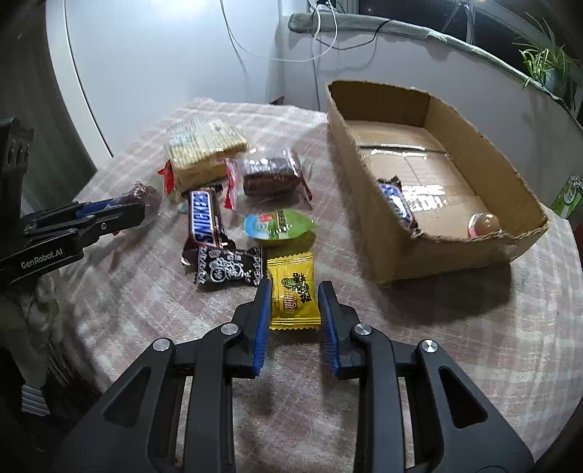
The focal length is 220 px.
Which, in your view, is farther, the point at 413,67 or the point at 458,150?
the point at 413,67

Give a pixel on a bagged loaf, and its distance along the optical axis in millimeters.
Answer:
(204, 147), 200 millimeters

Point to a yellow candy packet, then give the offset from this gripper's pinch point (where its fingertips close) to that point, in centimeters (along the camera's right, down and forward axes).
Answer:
(293,287), offset (-0.1, -0.5, -1.0)

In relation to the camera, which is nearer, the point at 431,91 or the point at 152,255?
the point at 152,255

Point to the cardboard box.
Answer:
[525,193]

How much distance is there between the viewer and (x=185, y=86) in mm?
372

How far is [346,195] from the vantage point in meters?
0.196

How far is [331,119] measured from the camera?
0.748ft

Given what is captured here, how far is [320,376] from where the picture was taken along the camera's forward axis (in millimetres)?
106

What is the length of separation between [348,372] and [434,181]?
216 millimetres

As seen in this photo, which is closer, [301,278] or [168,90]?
[301,278]

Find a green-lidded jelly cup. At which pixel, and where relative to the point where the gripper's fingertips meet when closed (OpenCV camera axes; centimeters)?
(279, 227), offset (-1.0, -3.8, 2.3)

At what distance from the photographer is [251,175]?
0.174m

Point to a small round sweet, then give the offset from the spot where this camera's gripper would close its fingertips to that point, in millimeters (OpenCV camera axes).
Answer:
(483, 224), offset (167, -41, 16)

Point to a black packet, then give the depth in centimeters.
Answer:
(228,271), 14.0 centimeters

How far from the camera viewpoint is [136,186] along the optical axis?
146mm

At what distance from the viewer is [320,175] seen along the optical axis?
21.4cm

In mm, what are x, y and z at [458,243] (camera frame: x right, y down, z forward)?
(79, 6, 86)

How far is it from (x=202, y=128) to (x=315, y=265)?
0.670 ft

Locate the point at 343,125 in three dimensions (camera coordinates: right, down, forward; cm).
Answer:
(3.8, -8.0, 15.5)

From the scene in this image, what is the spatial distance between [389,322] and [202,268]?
12.7 centimetres

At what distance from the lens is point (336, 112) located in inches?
6.79

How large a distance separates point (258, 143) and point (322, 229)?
0.491ft
